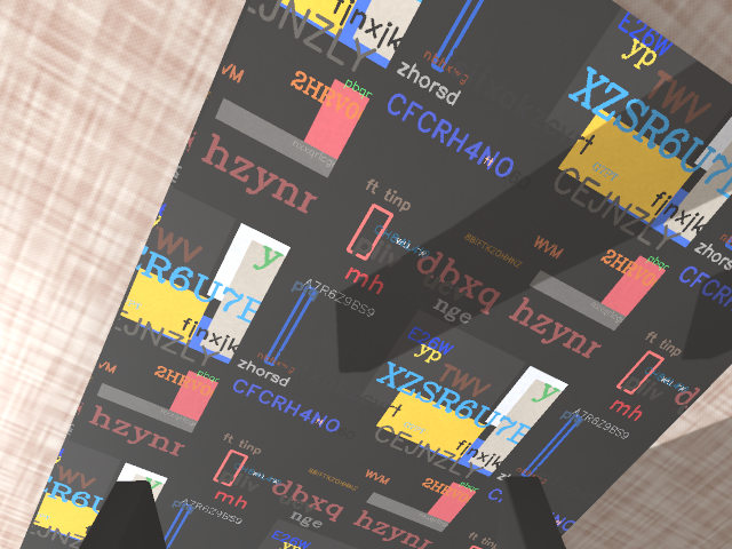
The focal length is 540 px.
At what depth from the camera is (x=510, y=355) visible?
5.05 inches

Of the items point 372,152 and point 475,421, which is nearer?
point 372,152

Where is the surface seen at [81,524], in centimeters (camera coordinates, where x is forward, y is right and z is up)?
(15.0, -7.9, -7.0)

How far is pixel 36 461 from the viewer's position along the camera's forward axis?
162 millimetres

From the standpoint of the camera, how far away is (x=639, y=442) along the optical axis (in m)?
0.14

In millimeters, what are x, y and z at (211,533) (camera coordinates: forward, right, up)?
(152, -44, -73)

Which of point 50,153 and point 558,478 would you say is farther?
point 558,478

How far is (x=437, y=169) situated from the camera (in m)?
0.11

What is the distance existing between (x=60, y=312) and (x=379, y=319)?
0.278 ft

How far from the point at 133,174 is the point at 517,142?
8.7 cm

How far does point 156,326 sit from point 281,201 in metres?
0.04

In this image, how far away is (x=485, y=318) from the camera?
12.4 centimetres

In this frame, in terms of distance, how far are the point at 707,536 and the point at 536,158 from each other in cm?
15.3

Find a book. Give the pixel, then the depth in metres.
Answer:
(413, 279), 0.120 metres

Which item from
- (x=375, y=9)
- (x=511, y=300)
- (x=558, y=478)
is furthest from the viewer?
(x=558, y=478)

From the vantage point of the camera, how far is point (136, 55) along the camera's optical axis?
0.378 feet

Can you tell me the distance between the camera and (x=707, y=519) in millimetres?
175

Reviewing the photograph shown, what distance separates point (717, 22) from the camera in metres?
0.11
